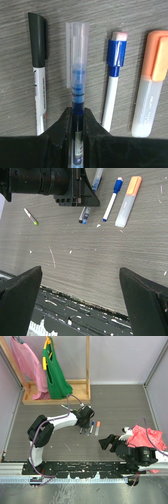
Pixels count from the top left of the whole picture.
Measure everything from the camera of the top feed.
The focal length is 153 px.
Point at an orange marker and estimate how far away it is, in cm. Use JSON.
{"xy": [152, 81], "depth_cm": 14.8}
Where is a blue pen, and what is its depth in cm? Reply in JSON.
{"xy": [114, 77], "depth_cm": 14.5}
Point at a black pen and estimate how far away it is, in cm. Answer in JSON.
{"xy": [39, 66], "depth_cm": 12.8}
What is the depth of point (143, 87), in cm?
15.4
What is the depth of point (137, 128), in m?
0.17
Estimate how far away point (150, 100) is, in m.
0.16
